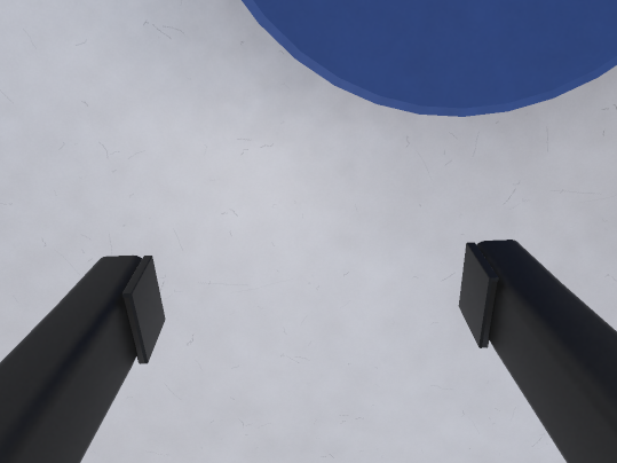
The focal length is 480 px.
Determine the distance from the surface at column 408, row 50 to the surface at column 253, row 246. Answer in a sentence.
The segment joining the surface at column 408, row 50 and the surface at column 253, row 246 has a length of 10.6 centimeters.
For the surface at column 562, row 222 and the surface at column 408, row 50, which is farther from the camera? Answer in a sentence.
Of the two, the surface at column 562, row 222 and the surface at column 408, row 50, the farther is the surface at column 562, row 222.
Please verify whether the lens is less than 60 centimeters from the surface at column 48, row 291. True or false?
true
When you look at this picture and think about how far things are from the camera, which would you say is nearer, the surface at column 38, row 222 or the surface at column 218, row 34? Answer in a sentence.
Comparing the surface at column 38, row 222 and the surface at column 218, row 34, the smaller distance from the camera belongs to the surface at column 218, row 34.
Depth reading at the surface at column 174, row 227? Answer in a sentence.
In camera coordinates, the surface at column 174, row 227 has a depth of 21.3 centimeters.
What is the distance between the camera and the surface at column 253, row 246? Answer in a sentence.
The depth of the surface at column 253, row 246 is 21.8 centimeters.
